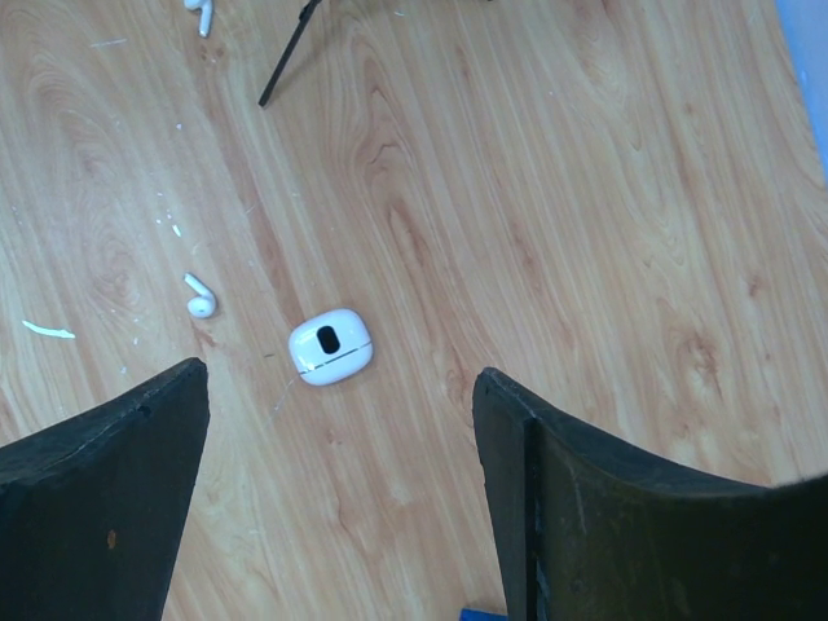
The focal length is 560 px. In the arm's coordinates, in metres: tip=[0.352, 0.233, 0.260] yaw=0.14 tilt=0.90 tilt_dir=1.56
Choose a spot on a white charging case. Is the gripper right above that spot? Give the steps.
White charging case: pixel (331, 348)
Spot straight below the gripper: (295, 338)
Error right in the image ≈ 0.023 m
Error up in the image ≈ -0.007 m
Image right, in the arm's axes = (cos(yaw), sin(yaw)) = (cos(0.14), sin(0.14)) = (0.990, 0.140)
Image up, in the arm's axes = (-sin(yaw), cos(yaw)) = (-0.140, 0.990)
Move = error right · image right + error up · image up = 0.023 · (0.990, 0.140) + (-0.007) · (-0.140, 0.990) = (0.024, -0.004) m
Target = tip + move = (0.352, 0.233) + (0.024, -0.004) = (0.376, 0.229) m
Distance to move = √(0.024² + (-0.004)²) = 0.024 m
Lined up (within 0.02 m)? 0.024 ≥ 0.02, so no
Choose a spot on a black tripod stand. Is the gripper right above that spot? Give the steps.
Black tripod stand: pixel (273, 80)
Spot straight below the gripper: (295, 338)
Error right in the image ≈ -0.013 m
Error up in the image ≈ 0.172 m
Image right, in the arm's axes = (cos(yaw), sin(yaw)) = (cos(0.14), sin(0.14)) = (0.990, 0.140)
Image up, in the arm's axes = (-sin(yaw), cos(yaw)) = (-0.140, 0.990)
Move = error right · image right + error up · image up = -0.013 · (0.990, 0.140) + 0.172 · (-0.140, 0.990) = (-0.037, 0.168) m
Target = tip + move = (0.352, 0.233) + (-0.037, 0.168) = (0.315, 0.401) m
Distance to move = √((-0.037)² + 0.168²) = 0.172 m
Lined up (within 0.02 m)? 0.172 ≥ 0.02, so no
